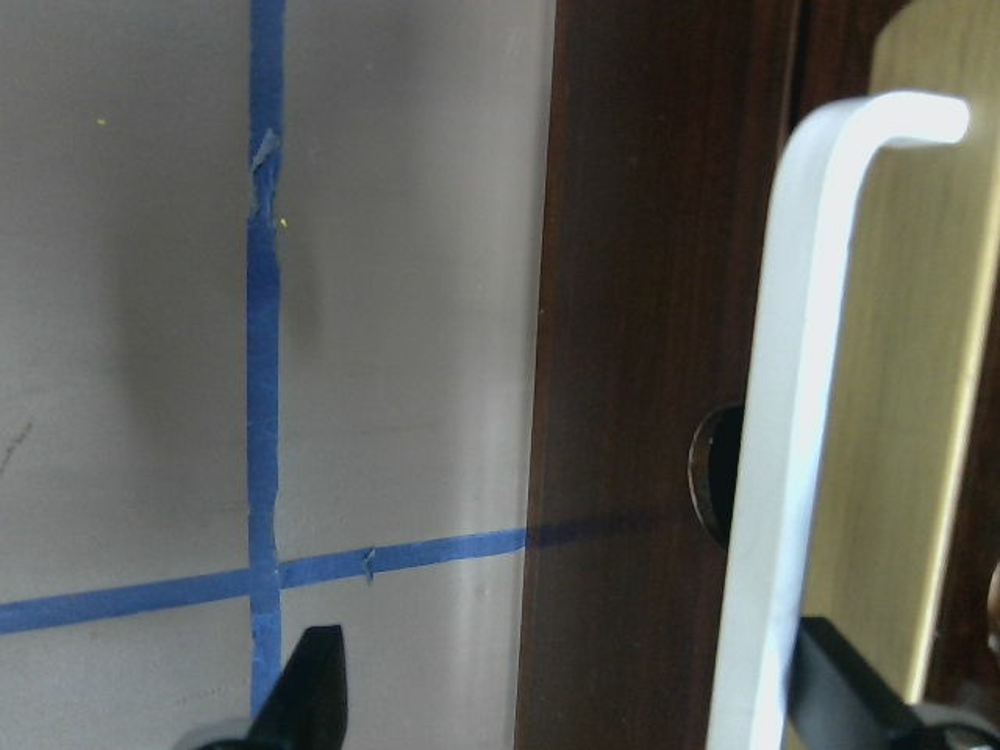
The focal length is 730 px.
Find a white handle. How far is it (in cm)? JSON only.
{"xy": [832, 149], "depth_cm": 12.7}
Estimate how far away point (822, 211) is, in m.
0.128
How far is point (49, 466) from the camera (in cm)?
22.4
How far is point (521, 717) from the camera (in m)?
0.325
